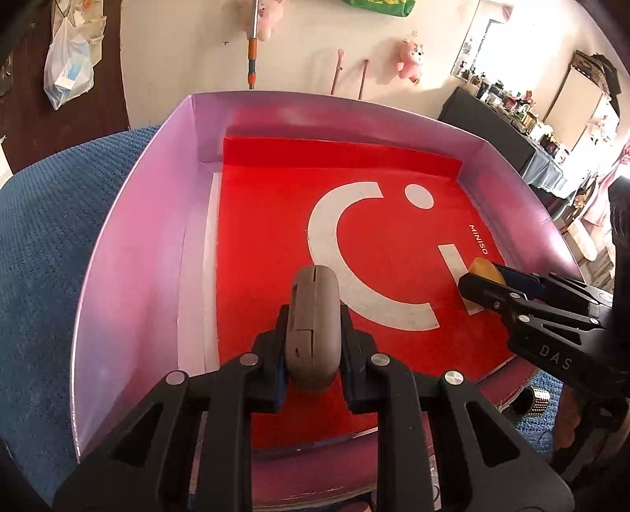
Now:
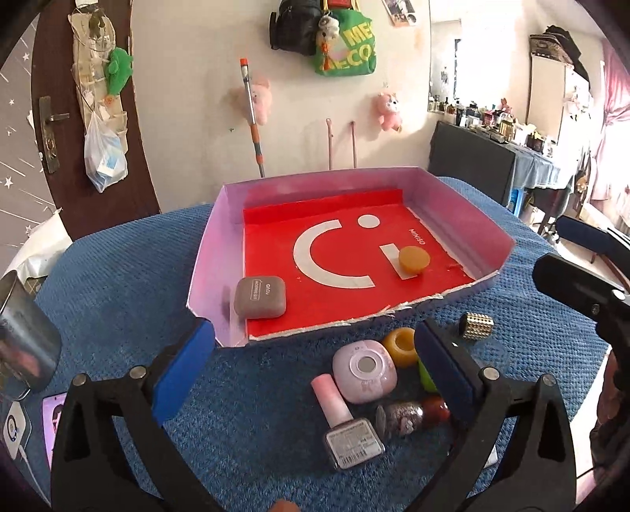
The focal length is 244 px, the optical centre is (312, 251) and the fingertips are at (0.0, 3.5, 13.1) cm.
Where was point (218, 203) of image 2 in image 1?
[175, 121]
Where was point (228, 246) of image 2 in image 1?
[186, 204]
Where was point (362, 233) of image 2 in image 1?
[412, 215]
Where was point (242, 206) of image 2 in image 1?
[221, 133]
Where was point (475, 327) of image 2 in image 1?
[538, 402]
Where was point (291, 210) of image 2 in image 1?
[306, 152]
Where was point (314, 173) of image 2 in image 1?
[344, 101]
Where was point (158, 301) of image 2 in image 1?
[63, 305]
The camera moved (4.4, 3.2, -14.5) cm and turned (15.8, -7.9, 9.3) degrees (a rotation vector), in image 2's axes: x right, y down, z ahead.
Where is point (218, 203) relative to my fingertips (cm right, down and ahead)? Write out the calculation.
Match in image 1: (175, 121)
Lens distortion: too large to triangulate
Estimated depth ≈ 28.7 cm
Right of the camera ≈ -11.9 cm
Down from the camera ≈ -6.1 cm
From the fingertips = (right, down, depth) - fingertips = (-11.9, -6.1, 28.7) - (0.0, 3.5, 13.1) = (-11.9, -9.6, 15.6) cm
Between the fingers? no
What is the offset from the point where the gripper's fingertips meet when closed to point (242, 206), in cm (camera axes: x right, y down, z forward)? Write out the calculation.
Match in image 1: (221, 133)
Lens distortion: too large to triangulate
Estimated depth ≈ 34.6 cm
Right of the camera ≈ -10.4 cm
Down from the camera ≈ -6.7 cm
From the fingertips = (right, down, depth) - fingertips = (-10.4, -6.7, 34.6) - (0.0, 3.5, 13.1) = (-10.4, -10.2, 21.5) cm
Between the fingers? no
